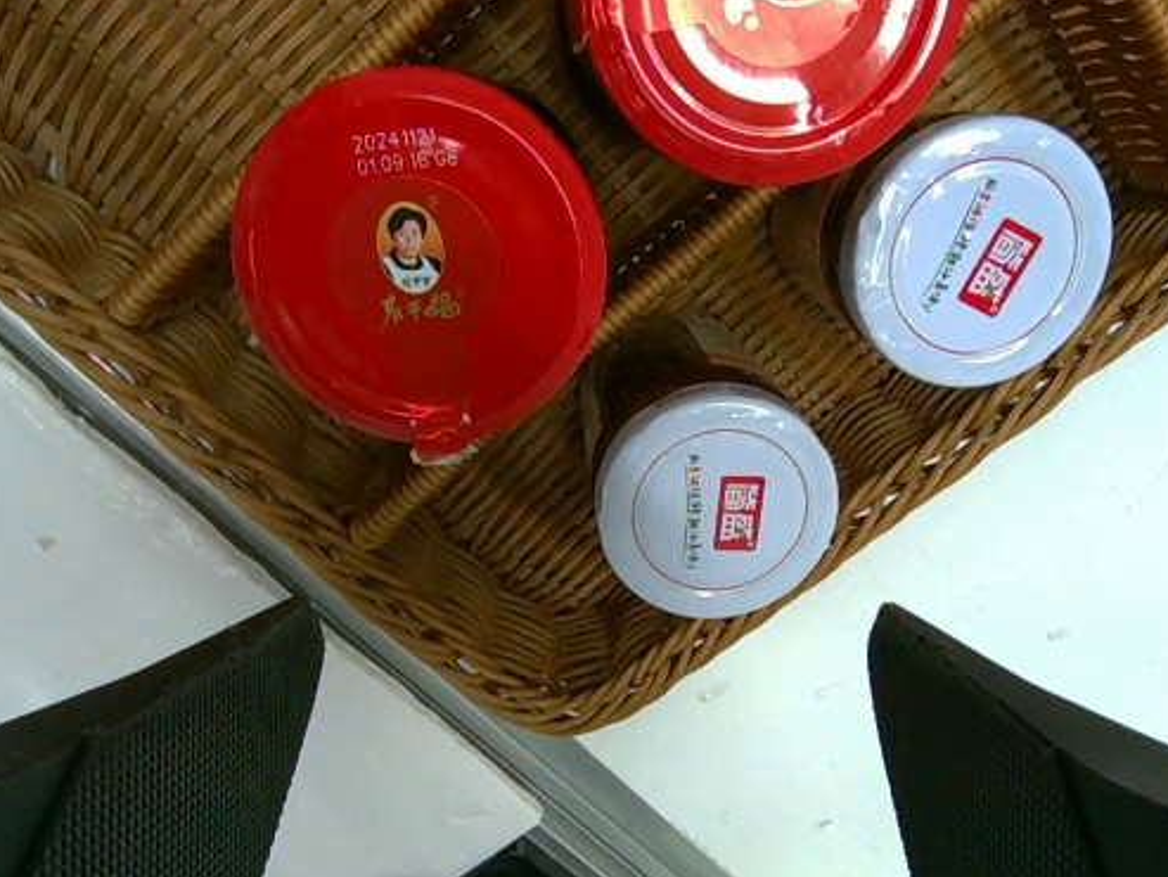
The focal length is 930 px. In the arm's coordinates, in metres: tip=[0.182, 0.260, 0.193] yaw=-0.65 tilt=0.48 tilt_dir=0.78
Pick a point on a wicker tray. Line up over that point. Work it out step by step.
Wicker tray: at (79, 88)
Where the gripper would land: (575, 377)
Offset right in the picture: about -0.142 m
Offset up in the picture: about 0.082 m
Picture right, in the arm's axes = (cos(yaw), sin(yaw)) = (cos(-0.65), sin(-0.65)) = (0.796, -0.605)
Picture up, in the arm's axes = (-sin(yaw), cos(yaw)) = (0.605, 0.796)
Move = offset right * picture right + offset up * picture up = -0.142 * (0.796, -0.605) + 0.082 * (0.605, 0.796) = (-0.063, 0.151) m
Goal = tip + move = (0.182, 0.260) + (-0.063, 0.151) = (0.119, 0.411) m
Length of the move = sqrt((-0.063)^2 + 0.151^2) = 0.164 m
Lined up before moving (within 0.02 m)? 0.164 >= 0.02, so no
